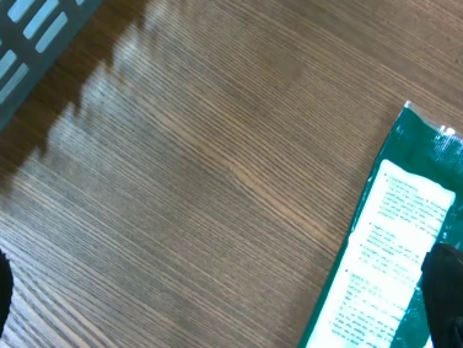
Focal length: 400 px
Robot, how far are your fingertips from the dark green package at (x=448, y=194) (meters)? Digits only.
0.231
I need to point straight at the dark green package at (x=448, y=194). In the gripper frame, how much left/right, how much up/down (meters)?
0.154 to the right, then 0.085 down
